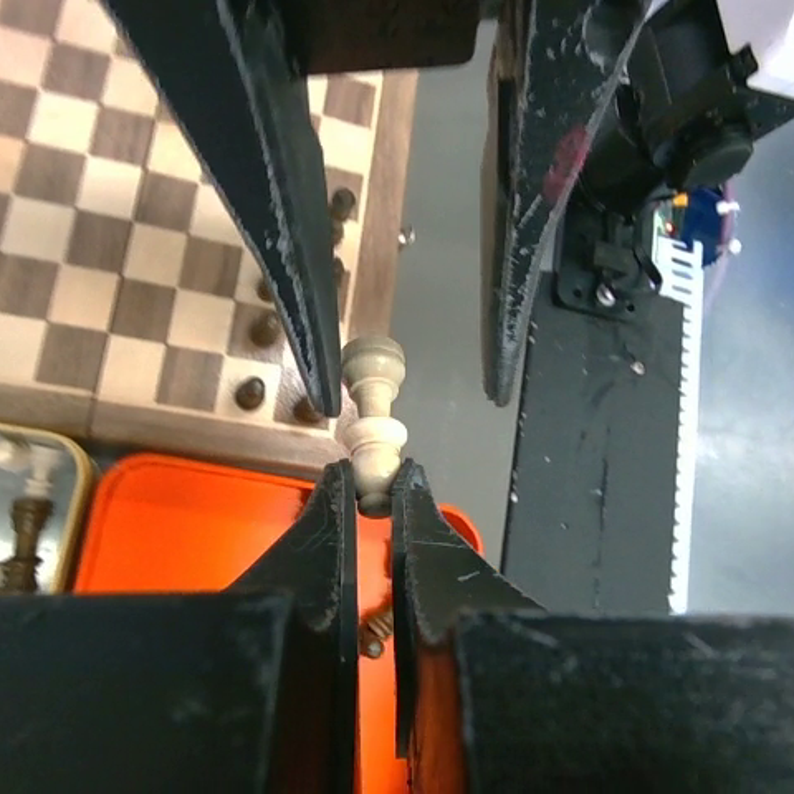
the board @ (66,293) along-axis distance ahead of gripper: 16 centimetres
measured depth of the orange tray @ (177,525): 34 centimetres
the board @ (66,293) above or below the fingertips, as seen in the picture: Above
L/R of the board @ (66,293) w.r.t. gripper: Left
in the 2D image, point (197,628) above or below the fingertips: Below
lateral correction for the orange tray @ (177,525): Left
